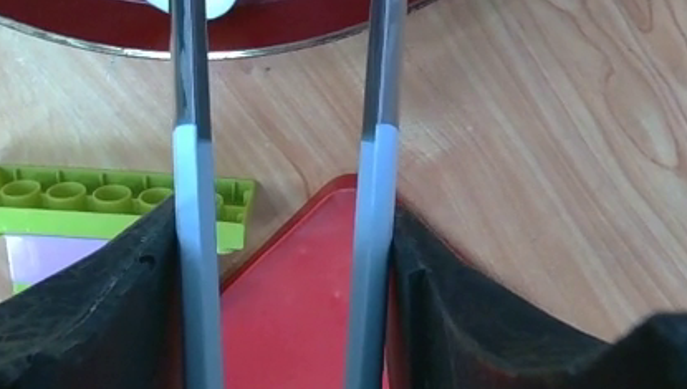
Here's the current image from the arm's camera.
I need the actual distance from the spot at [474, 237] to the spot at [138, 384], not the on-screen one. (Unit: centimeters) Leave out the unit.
18
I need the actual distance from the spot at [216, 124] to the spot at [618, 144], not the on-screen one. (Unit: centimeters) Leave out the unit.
14
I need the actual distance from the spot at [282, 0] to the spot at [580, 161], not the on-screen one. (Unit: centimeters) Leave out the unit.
12
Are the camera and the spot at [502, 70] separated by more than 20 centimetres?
yes
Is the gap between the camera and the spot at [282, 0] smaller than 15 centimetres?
no
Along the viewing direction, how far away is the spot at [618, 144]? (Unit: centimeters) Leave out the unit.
25
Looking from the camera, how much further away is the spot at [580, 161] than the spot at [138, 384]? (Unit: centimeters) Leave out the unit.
14
